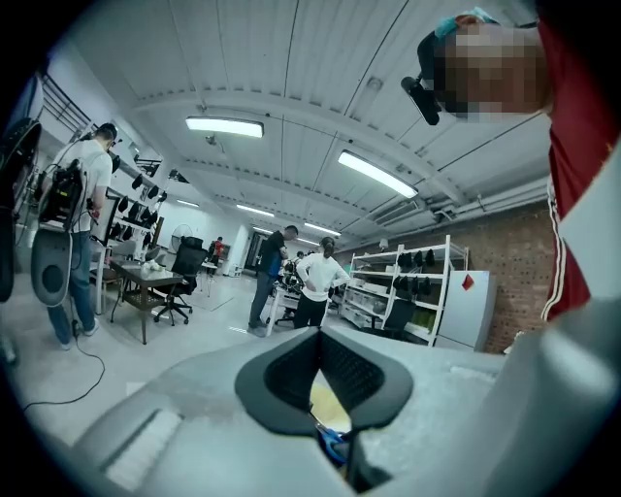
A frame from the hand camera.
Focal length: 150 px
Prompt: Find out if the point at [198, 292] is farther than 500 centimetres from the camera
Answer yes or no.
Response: no

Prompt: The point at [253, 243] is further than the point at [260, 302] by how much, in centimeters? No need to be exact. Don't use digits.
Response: two hundred forty-four centimetres

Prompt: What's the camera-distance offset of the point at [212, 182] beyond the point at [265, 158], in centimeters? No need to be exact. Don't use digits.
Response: one hundred seven centimetres

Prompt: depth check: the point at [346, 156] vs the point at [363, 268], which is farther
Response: the point at [363, 268]

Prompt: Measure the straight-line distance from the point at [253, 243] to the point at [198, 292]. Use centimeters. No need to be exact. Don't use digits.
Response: two hundred twenty-one centimetres

